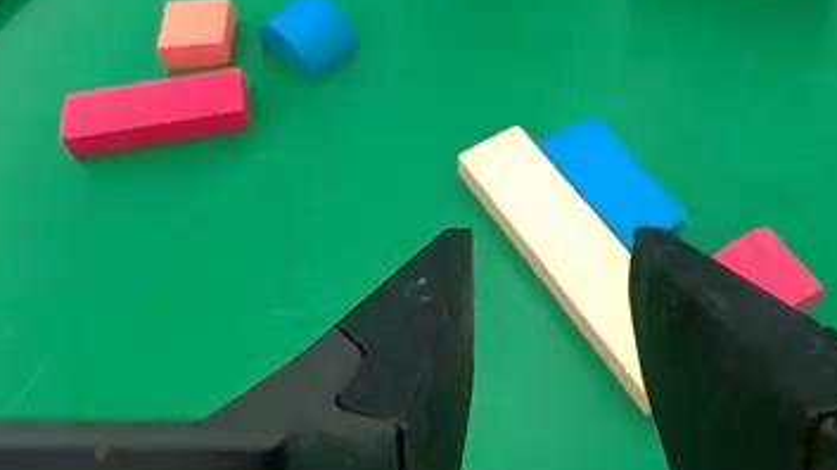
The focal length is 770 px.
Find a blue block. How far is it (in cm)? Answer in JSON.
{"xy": [593, 160], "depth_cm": 30.6}
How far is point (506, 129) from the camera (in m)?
0.313
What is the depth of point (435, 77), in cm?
35.3
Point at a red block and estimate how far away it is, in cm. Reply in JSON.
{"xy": [138, 115], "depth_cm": 32.2}
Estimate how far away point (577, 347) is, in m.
0.273
